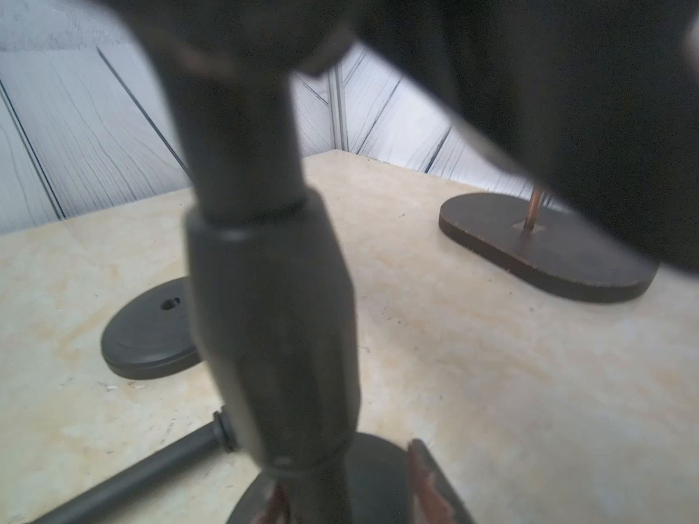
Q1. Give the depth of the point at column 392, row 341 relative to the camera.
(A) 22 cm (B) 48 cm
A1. A

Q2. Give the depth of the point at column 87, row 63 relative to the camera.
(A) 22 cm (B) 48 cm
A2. B

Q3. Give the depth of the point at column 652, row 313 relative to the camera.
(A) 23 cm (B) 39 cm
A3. A

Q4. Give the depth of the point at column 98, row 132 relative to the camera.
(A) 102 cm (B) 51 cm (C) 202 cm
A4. B

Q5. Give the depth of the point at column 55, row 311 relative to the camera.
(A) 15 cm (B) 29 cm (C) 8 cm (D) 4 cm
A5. B

